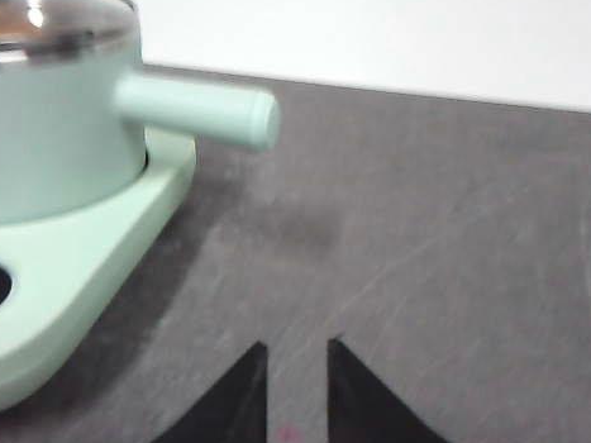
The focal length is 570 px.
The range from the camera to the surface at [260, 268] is 366 millimetres.
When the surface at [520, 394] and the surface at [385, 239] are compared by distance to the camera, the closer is the surface at [520, 394].
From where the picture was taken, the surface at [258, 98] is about 286 millimetres away.
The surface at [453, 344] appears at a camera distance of 317 millimetres.
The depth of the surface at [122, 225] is 297 millimetres.
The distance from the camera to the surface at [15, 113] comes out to 264 millimetres.
